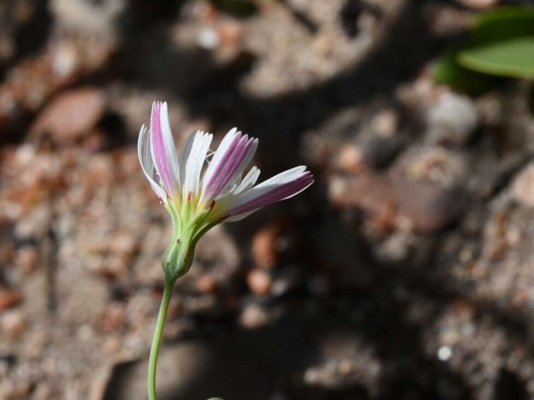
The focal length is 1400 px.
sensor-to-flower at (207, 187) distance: 7.6 in.
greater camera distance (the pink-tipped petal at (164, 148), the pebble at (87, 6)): The pebble.
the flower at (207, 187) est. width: 0.9 in.
